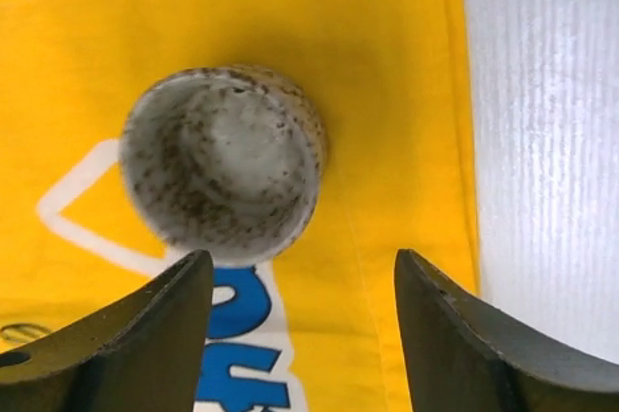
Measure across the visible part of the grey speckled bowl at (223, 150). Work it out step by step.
True size ≈ 7.1 cm
Edges: (120, 142), (319, 182)
Size in the image = √((319 − 120)² + (182 − 142)²) = 203 px
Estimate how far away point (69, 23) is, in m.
0.210
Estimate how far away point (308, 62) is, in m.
0.198
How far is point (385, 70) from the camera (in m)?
0.194
